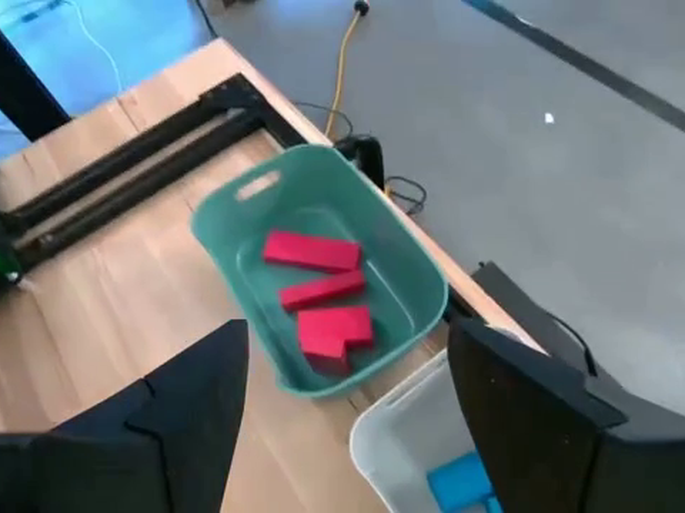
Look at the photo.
Pixel (50, 419) is less than 20 centimeters from camera, true? -> no
Pixel (478, 385) is how far from the camera? Roughly is fine. Tell me briefly. -> Somewhere near 9 centimeters.
Which is nearer to us in this shot, pixel (454, 365) or pixel (318, 270)? Tell me briefly. -> Pixel (454, 365) is in front.
How much distance separates the camera from pixel (74, 80)? Roughly is fine. Tell me briefly. -> 191 centimeters from the camera.
Which is closer to where the photo was taken from, pixel (357, 354) or pixel (655, 104)? Tell me briefly. -> Pixel (357, 354) is closest.
